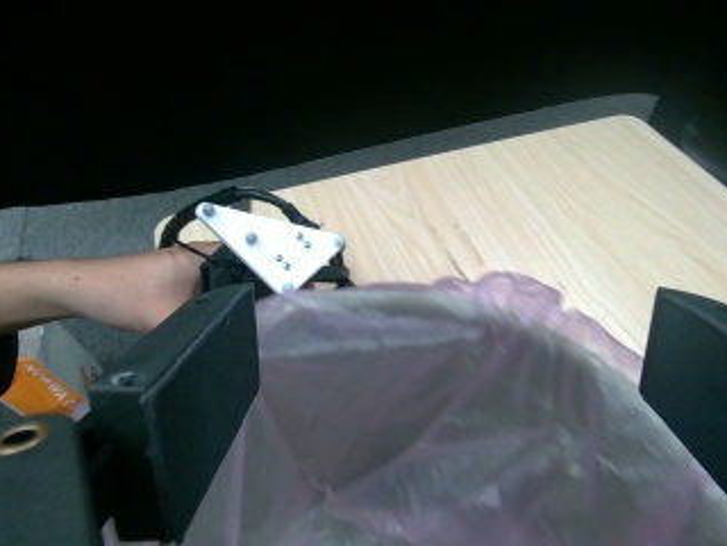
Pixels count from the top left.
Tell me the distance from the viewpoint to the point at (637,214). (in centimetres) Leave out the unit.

49.4

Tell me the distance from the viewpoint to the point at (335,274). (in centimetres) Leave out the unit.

38.5

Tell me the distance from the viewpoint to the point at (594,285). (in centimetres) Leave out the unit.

43.5

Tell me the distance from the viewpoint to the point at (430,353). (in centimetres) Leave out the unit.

18.8

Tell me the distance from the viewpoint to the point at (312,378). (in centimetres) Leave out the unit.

18.8

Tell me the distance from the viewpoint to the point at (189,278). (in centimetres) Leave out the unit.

35.0

